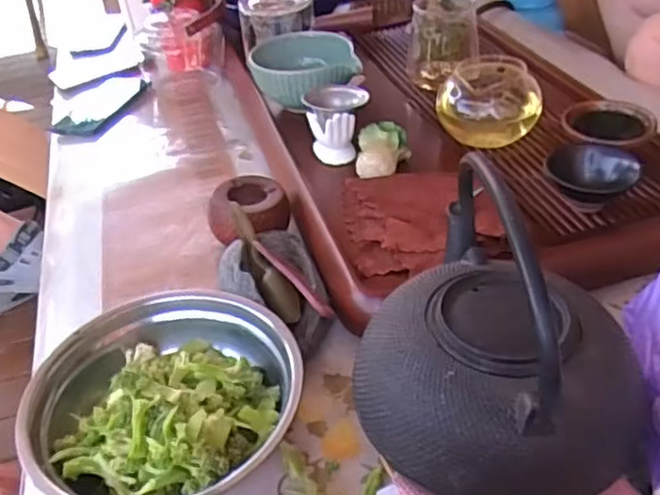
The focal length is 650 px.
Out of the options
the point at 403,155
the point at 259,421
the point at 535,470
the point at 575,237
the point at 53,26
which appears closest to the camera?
the point at 535,470

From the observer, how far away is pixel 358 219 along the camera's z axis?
606 mm

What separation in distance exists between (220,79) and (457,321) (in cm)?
69.0

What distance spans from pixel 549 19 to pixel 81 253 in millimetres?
1014

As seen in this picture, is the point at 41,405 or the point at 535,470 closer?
the point at 535,470

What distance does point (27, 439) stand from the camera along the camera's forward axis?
43.6 cm

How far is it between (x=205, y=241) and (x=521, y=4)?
933mm

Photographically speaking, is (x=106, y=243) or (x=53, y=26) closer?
(x=106, y=243)

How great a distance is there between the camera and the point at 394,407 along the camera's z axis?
38.2cm

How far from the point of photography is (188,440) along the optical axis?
42.1 cm

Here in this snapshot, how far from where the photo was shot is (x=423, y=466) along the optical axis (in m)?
0.37

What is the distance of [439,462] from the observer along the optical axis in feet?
1.20

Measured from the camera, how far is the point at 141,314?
1.626ft

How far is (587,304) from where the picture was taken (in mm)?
416

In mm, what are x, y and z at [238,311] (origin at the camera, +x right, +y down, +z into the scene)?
(-71, 50, 505)

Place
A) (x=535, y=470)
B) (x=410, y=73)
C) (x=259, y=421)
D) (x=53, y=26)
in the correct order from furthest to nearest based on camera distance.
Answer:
(x=53, y=26) → (x=410, y=73) → (x=259, y=421) → (x=535, y=470)

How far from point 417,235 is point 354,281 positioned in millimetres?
73

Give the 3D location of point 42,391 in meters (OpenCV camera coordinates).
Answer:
(-0.212, 0.107, 0.473)

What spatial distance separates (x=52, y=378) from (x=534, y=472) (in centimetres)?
34.3

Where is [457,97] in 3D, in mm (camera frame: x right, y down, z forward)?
(133, -158, 691)

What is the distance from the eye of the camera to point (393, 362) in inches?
15.42

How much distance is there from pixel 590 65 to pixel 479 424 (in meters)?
0.80

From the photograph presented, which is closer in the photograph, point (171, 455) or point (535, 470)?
point (535, 470)
